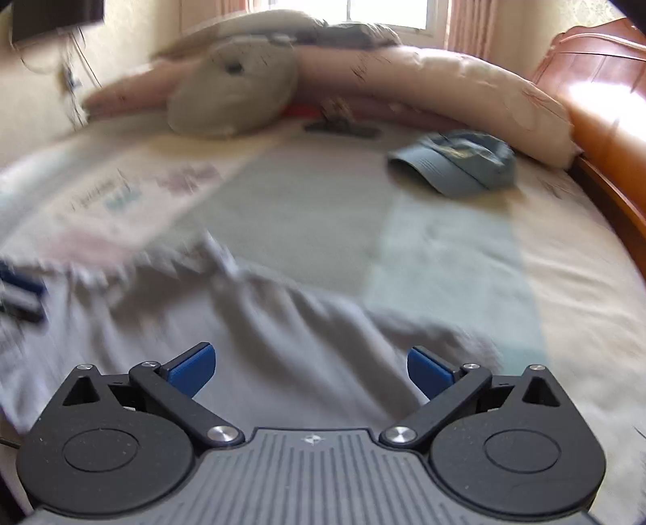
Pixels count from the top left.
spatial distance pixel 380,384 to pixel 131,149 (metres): 0.699
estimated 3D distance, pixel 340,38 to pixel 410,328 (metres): 0.762
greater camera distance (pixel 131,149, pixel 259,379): pixel 131,149
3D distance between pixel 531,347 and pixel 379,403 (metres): 0.149
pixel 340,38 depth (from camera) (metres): 0.596
